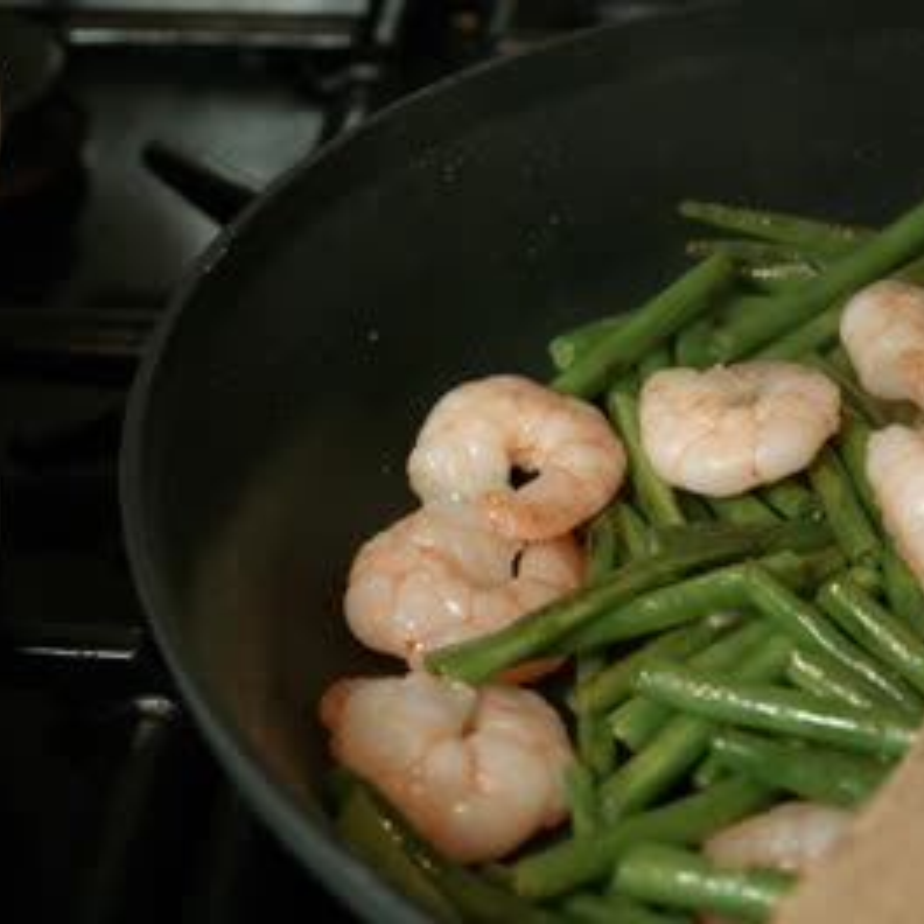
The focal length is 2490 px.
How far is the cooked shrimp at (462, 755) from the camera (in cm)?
49.6
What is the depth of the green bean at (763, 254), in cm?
62.5
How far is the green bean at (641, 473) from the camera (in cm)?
56.6
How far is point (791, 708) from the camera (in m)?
0.495
